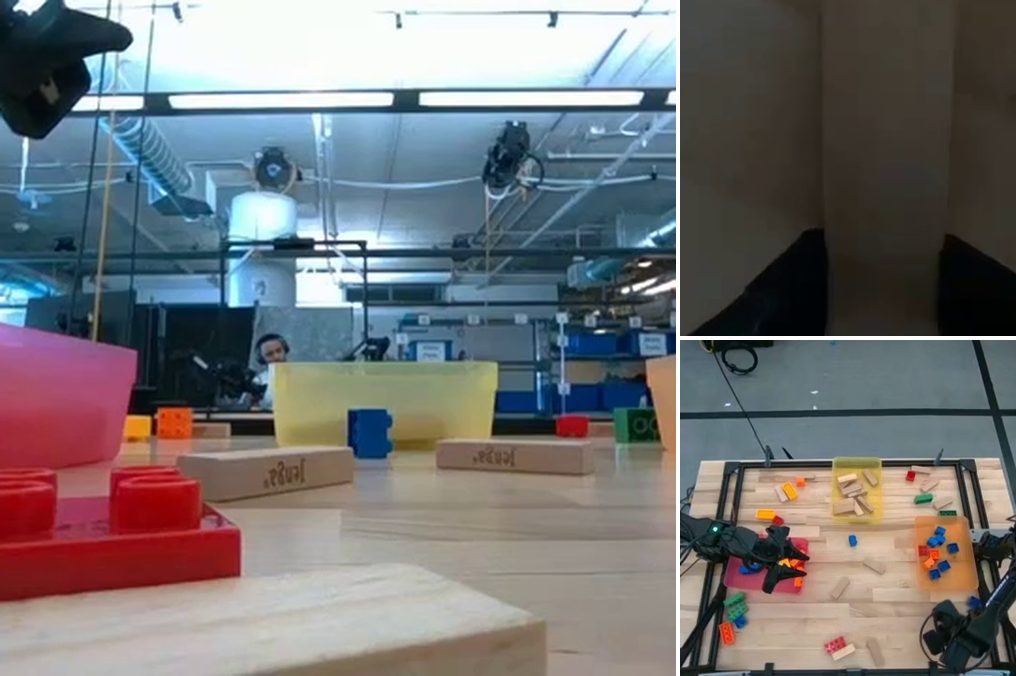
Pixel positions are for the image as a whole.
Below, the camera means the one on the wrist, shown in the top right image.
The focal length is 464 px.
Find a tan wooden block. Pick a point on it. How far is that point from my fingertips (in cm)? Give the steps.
Where the fingertips would meet: pixel (883, 248), depth ~ 10.9 cm
Tan wooden block: pixel (888, 154), depth ~ 9.7 cm
Ahead = object depth - fingertip depth = 9.7 - 10.9 = -1.2 cm
Right of the fingertips ~ 0.0 cm
Down from the fingertips ~ -2.2 cm
Total distance = sqrt(ahead**2 + right**2 + down**2) = sqrt((-1.2)**2 + 0.0**2 + (-2.2)**2) = 2.5 cm
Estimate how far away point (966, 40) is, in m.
0.104
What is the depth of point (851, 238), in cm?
10.1
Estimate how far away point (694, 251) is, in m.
0.117
